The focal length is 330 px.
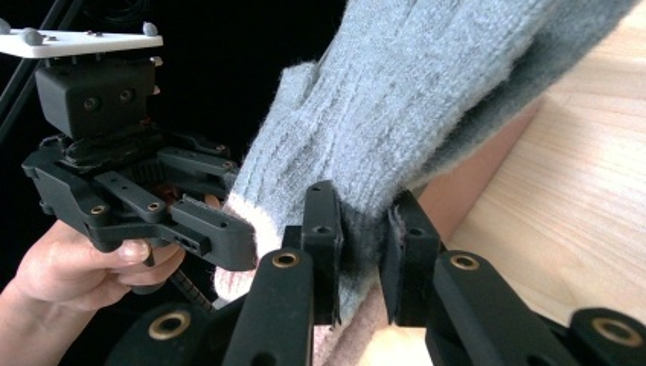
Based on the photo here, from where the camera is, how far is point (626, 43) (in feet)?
0.76

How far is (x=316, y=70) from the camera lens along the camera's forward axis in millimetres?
147

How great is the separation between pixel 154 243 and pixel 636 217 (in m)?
0.26

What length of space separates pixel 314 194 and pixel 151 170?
0.424 ft

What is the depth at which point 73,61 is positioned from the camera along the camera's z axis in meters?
0.16

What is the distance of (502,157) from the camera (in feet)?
0.83

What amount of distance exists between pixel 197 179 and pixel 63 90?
73 mm

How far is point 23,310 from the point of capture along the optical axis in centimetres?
21.2

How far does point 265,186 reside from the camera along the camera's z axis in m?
0.14

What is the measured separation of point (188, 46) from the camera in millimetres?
764

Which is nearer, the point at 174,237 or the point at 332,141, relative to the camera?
the point at 332,141

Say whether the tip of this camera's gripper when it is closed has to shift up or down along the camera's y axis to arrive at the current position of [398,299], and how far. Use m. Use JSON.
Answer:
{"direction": "down", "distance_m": 0.020}

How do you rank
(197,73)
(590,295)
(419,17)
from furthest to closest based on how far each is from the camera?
(197,73) → (590,295) → (419,17)

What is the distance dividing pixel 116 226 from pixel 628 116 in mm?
301

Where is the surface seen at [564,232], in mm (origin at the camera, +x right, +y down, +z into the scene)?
(154, 32, 210)

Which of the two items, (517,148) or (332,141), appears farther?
(517,148)

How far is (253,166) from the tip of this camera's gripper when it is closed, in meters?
0.06

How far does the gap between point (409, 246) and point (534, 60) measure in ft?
0.17

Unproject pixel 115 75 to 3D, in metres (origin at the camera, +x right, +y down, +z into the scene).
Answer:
(-0.105, -0.054, 0.166)

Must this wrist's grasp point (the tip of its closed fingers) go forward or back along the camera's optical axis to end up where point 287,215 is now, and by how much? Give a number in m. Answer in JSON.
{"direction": "forward", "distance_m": 0.024}

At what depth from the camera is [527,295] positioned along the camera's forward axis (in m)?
0.21

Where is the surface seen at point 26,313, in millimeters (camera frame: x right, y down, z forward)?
(-192, 85, 214)

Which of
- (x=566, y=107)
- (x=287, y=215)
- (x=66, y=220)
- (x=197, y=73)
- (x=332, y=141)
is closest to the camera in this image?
(x=332, y=141)

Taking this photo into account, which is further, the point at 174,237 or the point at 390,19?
the point at 174,237

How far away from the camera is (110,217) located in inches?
5.62

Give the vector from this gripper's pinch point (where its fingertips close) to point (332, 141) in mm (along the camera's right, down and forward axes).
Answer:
(-5, -21, 1)

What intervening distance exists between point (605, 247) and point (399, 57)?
0.19m
